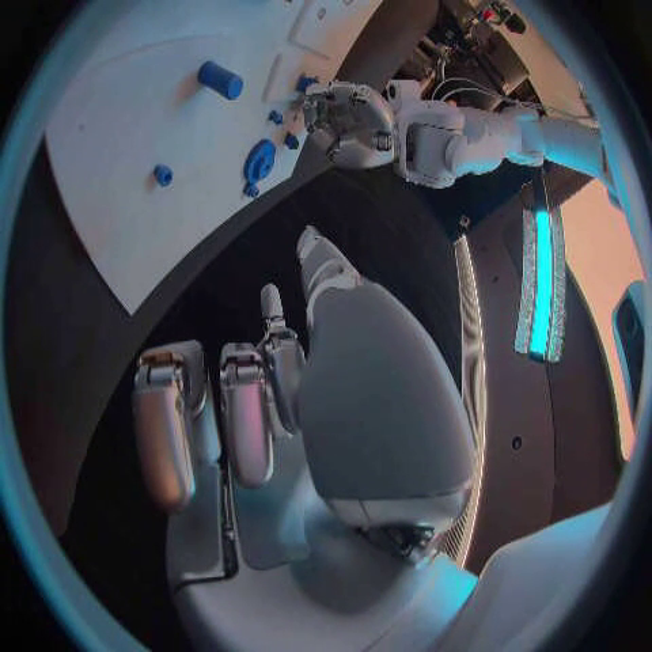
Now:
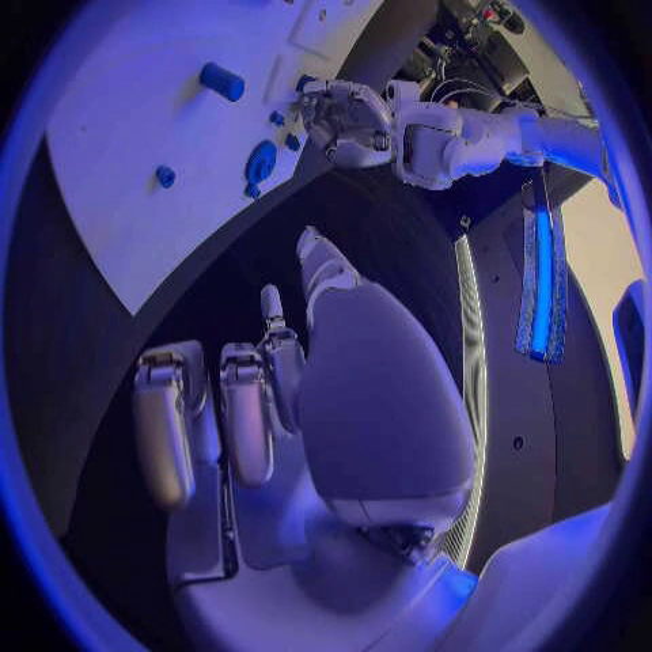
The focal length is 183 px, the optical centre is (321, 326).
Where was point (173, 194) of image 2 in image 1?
[170, 194]
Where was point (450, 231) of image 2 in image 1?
[449, 231]
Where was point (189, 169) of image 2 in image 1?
[186, 168]
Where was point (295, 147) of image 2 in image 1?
[294, 146]
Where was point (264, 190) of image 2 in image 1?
[263, 189]
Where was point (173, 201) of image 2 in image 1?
[170, 201]
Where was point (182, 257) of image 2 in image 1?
[181, 256]
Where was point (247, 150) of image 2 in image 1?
[246, 148]
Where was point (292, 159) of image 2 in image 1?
[291, 158]
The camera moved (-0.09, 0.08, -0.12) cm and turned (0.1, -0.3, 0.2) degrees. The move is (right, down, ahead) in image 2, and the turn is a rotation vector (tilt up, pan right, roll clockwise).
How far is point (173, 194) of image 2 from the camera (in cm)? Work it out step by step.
In image 1: (170, 194)
Lens distortion: too large to triangulate
Estimated depth ≈ 13.4 cm
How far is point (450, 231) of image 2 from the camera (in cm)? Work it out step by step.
In image 1: (449, 231)
Lens distortion: too large to triangulate
Estimated depth ≈ 220.1 cm
